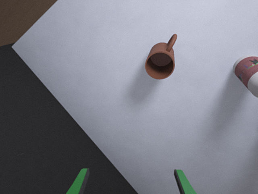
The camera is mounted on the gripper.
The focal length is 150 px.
lens-to-mug seen at 161,61 distance (cm) = 44.2
lens-to-surface at 1,95 distance (cm) = 46.5
lens-to-surface at 11,154 distance (cm) = 43.7
lens-to-surface at 205,100 distance (cm) = 47.8
lens-to-surface at 216,118 distance (cm) = 50.3
lens-to-surface at 80,1 distance (cm) = 41.3
estimated depth of the surface at 213,121 (cm) = 51.2
distance camera to the surface at 130,145 (cm) = 67.1
